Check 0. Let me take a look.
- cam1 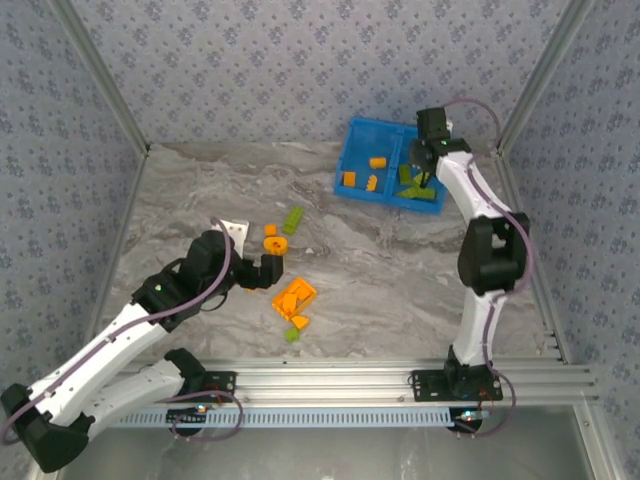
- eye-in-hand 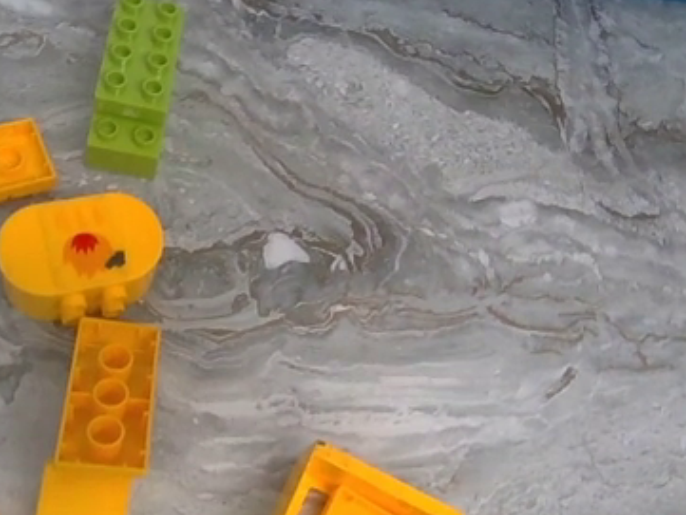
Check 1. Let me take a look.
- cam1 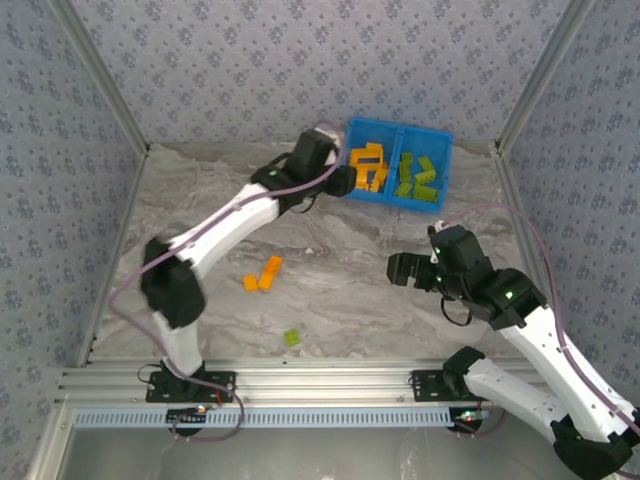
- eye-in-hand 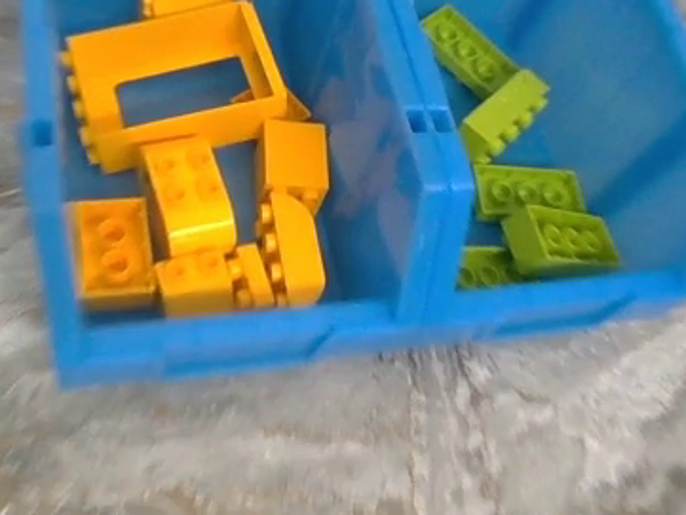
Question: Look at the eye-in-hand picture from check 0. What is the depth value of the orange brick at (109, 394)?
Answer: 27.6 centimeters.

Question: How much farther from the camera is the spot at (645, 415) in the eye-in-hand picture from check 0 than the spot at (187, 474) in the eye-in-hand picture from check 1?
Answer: 4.9 centimeters.

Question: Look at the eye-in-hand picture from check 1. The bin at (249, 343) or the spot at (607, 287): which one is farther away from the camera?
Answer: The spot at (607, 287).

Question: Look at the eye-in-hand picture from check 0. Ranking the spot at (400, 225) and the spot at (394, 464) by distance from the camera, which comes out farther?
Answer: The spot at (400, 225).

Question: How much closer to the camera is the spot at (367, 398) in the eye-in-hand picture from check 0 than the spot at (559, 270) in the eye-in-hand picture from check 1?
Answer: 5.9 centimeters.

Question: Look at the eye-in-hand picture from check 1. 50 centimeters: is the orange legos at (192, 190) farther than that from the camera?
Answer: No.

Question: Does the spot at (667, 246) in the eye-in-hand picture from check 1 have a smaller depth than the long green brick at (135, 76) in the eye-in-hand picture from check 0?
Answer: No.

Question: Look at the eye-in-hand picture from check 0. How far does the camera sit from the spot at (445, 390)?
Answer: 34.3 centimeters.

